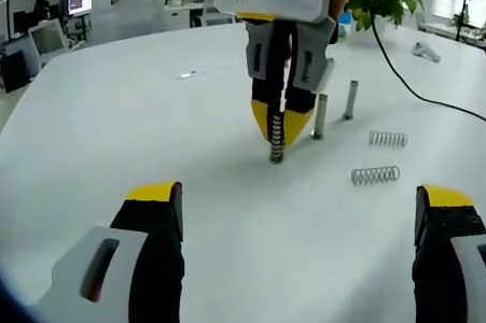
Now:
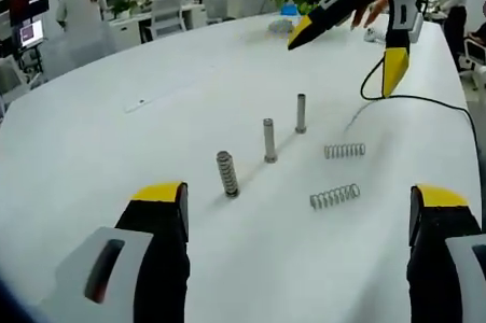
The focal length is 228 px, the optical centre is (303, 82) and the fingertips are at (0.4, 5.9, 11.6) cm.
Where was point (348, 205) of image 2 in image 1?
[386, 185]
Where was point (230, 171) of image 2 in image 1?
[280, 134]
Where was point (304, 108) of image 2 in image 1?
[355, 95]
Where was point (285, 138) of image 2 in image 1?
[333, 120]
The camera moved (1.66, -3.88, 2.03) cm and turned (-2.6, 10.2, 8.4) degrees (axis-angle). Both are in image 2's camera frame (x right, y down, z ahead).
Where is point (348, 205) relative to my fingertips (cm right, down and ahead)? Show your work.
Match in image 1: (386, 185)
Lens distortion: too large to triangulate
Depth by eye ~ 20.7 cm
Right of the camera ~ 4.6 cm
Down from the camera ~ 12.6 cm
From the fingertips = (right, down, depth) - fingertips = (4.6, 12.6, 20.7) - (0.4, 5.9, 11.6) = (4.2, 6.7, 9.1) cm
If I closed now, would that point be between the fingertips? no
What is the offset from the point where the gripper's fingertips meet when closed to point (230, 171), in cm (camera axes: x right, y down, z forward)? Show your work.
Match in image 1: (280, 134)
Lens distortion: too large to triangulate
Depth by eye ~ 19.9 cm
Right of the camera ~ -7.0 cm
Down from the camera ~ 8.6 cm
From the fingertips = (right, down, depth) - fingertips = (-7.0, 8.6, 19.9) - (0.4, 5.9, 11.6) = (-7.4, 2.7, 8.3) cm
If I closed now, would that point be between the fingertips? no
